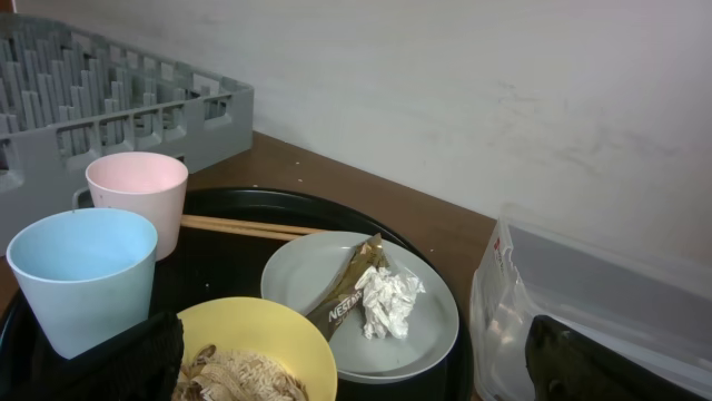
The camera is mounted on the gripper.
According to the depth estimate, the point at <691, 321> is 39.5 cm from the camera.
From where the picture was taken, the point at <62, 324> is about 21.4 cm away.
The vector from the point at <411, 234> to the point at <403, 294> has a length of 15.7 cm.
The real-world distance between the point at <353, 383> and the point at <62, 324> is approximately 19.6 cm.
